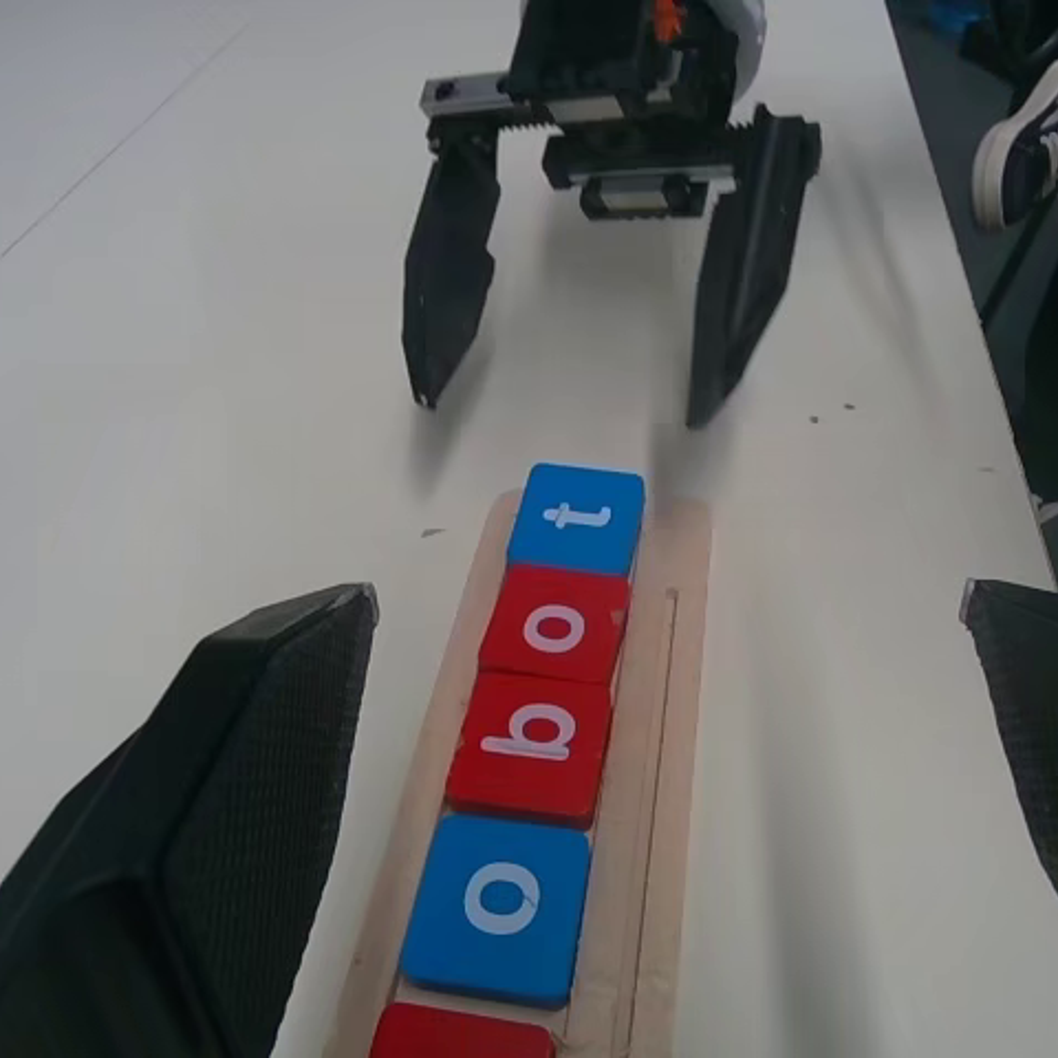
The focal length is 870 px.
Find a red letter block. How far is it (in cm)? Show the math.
Location: (530, 754)
Edges: (461, 737), (602, 759)
Apparent span = √((602 - 461)² + (759 - 737)²) = 143 px
Physical span ≈ 3.1 cm
Distance from the camera = focal length × physical span / apparent span = 870 × 3.1 / 143 = 18.9 cm
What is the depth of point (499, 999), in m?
0.152
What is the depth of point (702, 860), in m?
0.174
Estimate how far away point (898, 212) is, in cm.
33.2
